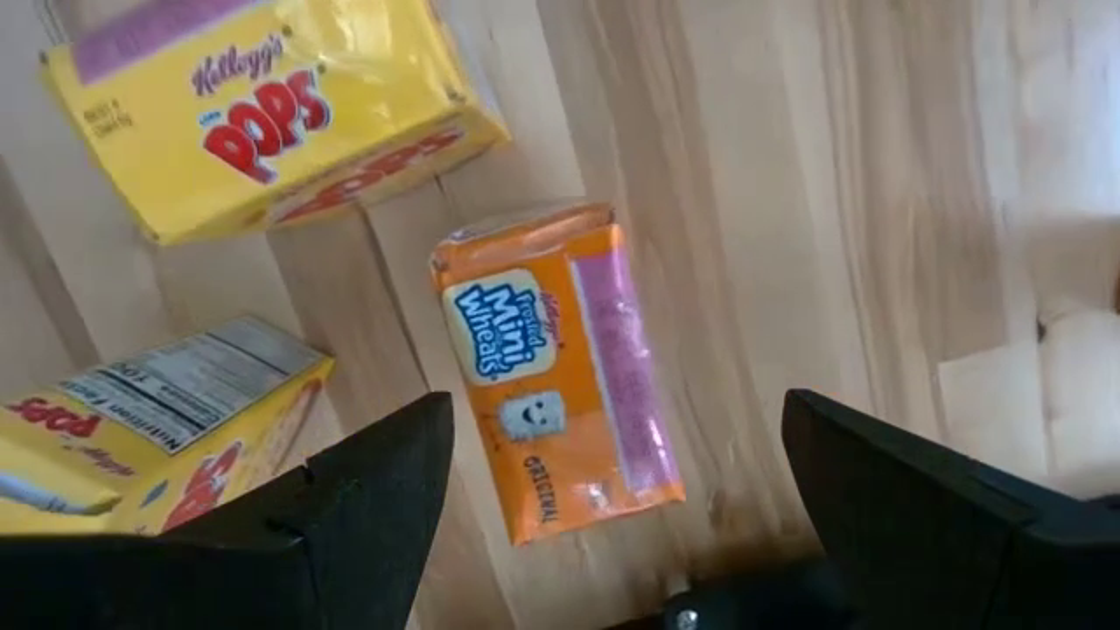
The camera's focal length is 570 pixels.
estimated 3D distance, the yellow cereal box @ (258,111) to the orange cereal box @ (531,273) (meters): 0.059
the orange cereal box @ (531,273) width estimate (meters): 0.039
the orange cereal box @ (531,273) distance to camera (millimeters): 115
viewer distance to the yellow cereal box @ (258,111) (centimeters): 10.5
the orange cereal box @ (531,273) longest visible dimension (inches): 2.7
